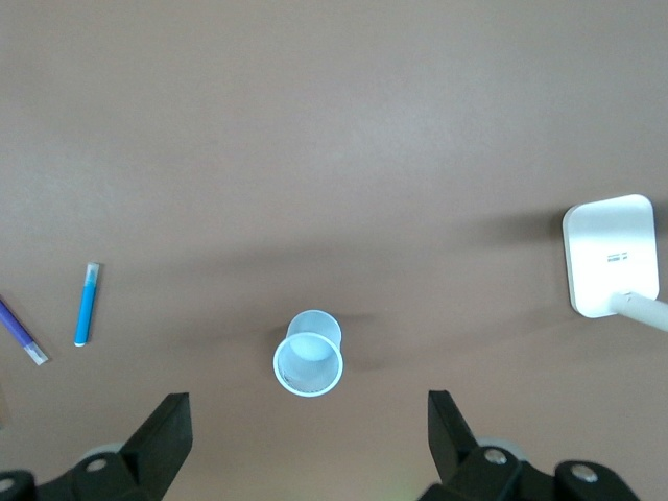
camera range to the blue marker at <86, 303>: 602 millimeters
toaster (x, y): no toaster in view
